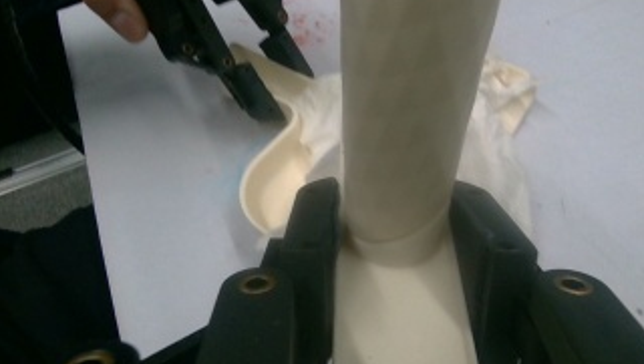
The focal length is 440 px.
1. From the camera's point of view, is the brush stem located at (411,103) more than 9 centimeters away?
No.
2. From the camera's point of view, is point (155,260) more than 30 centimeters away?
No.
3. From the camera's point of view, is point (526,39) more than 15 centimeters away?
Yes.
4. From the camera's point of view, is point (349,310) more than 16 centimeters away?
No.
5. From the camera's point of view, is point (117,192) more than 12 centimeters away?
Yes.
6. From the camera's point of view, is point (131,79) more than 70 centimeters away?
No.
